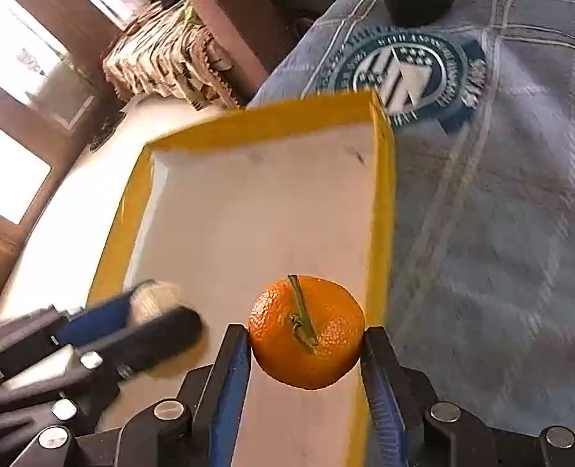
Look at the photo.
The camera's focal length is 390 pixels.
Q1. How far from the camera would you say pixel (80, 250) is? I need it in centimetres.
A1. 199.8 cm, roughly.

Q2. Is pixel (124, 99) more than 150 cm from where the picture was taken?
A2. yep

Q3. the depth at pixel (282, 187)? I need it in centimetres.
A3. 30.5 cm from the camera.

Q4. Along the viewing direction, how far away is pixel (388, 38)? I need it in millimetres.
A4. That's 332 mm.

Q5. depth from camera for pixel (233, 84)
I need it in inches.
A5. Its depth is about 64.2 in.

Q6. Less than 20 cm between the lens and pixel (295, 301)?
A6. yep

